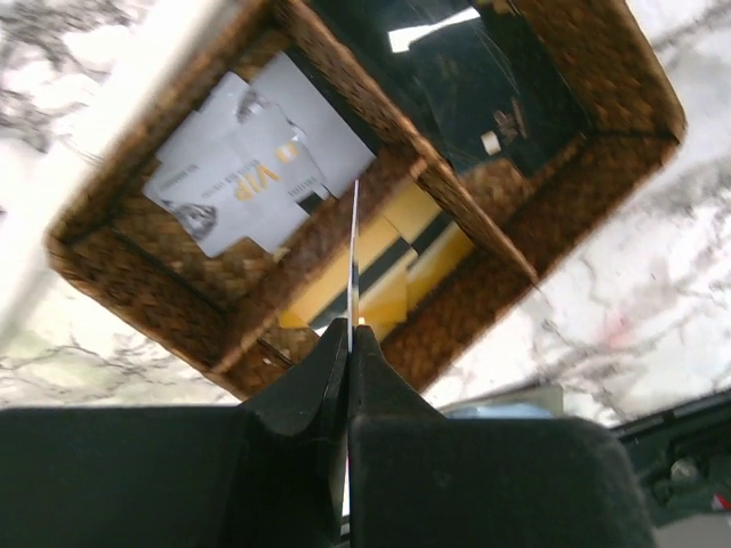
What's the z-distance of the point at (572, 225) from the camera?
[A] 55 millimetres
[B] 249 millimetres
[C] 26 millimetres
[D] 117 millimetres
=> [B] 249 millimetres
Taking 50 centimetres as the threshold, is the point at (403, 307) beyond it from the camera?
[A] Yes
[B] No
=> [B] No
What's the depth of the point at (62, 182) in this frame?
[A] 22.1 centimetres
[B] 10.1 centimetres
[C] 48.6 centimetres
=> [A] 22.1 centimetres
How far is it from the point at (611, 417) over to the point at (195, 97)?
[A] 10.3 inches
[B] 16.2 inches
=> [B] 16.2 inches
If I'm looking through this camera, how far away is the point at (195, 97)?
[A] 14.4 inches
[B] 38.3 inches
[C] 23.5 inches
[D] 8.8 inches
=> [D] 8.8 inches
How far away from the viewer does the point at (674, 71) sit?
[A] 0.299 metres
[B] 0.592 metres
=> [A] 0.299 metres
